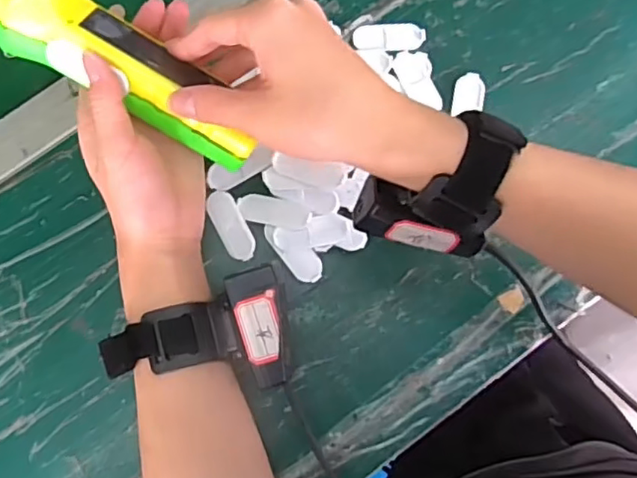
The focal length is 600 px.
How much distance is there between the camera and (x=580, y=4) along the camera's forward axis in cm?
46.1

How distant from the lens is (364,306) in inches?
15.84

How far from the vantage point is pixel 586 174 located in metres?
0.303

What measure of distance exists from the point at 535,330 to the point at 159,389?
0.242 m

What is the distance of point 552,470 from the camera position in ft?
1.633

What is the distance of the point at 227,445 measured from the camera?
337mm

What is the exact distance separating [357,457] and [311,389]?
0.161 feet

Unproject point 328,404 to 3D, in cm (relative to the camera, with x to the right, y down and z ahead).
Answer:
(0.4, 10.5, 38.7)

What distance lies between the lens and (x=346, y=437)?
1.261 feet

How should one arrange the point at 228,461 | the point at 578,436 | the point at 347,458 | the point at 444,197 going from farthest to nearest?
the point at 578,436
the point at 347,458
the point at 228,461
the point at 444,197

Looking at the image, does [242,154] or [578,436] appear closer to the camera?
[242,154]

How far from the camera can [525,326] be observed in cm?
41.2

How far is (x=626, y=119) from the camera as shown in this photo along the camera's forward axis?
0.444 metres

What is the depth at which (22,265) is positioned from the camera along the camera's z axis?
380 millimetres

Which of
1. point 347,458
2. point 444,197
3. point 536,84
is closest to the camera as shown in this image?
point 444,197

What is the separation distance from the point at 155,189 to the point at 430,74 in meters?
0.216

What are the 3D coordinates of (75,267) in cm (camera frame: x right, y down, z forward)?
(-16.5, 1.9, 38.6)

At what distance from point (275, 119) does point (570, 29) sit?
0.898 feet

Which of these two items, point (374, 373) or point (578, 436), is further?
point (578, 436)

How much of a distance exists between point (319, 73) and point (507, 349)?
0.746ft

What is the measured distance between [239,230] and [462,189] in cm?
16.0

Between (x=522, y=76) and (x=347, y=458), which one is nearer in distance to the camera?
(x=347, y=458)

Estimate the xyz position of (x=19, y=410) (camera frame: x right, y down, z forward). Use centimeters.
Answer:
(-19.2, 11.1, 36.3)
